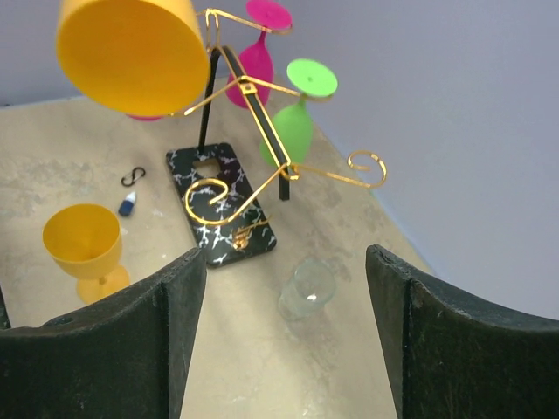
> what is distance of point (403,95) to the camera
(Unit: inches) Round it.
27
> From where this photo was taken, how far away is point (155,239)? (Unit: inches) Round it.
24
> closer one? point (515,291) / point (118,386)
point (118,386)
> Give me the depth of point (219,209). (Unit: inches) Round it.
26
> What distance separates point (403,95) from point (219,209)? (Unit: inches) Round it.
17
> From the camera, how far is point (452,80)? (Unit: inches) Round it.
23
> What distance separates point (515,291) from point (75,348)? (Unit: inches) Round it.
29
